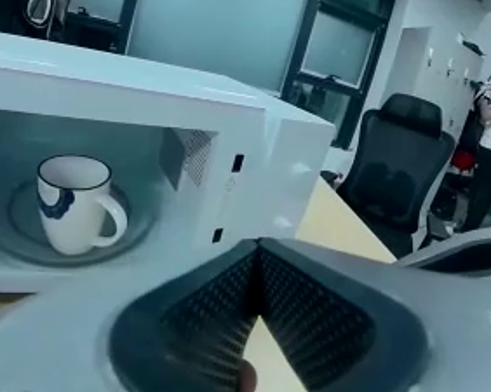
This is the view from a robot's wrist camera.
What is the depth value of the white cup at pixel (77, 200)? The white cup at pixel (77, 200) sits about 0.235 m away.
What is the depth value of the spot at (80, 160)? The spot at (80, 160) sits about 0.266 m away.
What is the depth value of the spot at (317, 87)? The spot at (317, 87) sits about 2.537 m away.
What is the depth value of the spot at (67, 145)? The spot at (67, 145) sits about 0.397 m away.
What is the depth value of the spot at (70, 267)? The spot at (70, 267) sits about 0.272 m away.
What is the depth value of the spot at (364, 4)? The spot at (364, 4) sits about 2.160 m away.
